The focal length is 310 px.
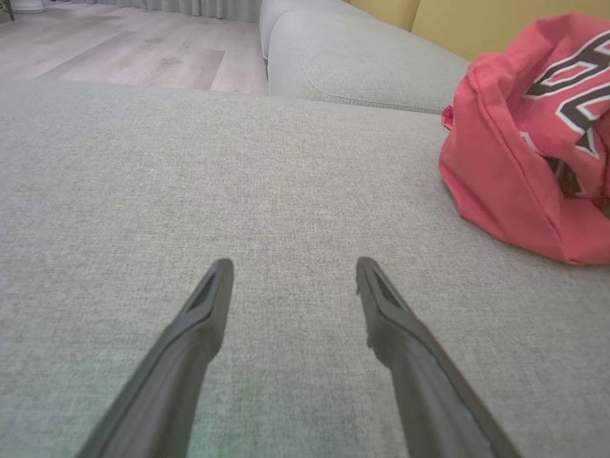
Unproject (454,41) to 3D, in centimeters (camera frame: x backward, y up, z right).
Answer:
(-110.3, 64.9, 51.4)

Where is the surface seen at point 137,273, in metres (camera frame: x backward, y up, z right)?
(-0.130, -0.019, -0.072)

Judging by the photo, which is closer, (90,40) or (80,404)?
(80,404)

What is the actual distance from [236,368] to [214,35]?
2.756m

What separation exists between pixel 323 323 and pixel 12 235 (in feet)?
0.486

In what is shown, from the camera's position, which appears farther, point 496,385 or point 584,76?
point 584,76

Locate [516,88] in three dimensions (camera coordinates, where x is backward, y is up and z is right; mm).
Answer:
(-180, 79, 120)

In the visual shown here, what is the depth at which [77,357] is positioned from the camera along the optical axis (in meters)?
0.102

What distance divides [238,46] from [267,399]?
2514 millimetres

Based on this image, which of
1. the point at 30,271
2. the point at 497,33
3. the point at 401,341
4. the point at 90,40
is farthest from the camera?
the point at 90,40

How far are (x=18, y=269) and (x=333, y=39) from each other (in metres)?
0.839

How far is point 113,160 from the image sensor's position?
0.620ft

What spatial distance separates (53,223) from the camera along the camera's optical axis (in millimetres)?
143

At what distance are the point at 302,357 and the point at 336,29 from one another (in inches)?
38.72

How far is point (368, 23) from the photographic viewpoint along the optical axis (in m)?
1.120

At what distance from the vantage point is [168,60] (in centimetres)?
169.8

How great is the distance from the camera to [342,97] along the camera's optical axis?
534mm

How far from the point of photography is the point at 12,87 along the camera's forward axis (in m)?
0.276

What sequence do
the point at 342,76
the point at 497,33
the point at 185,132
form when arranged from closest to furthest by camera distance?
the point at 185,132 < the point at 342,76 < the point at 497,33

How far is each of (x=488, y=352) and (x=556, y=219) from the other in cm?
8.7

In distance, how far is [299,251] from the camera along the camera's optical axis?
0.501 ft

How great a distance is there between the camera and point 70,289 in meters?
0.120
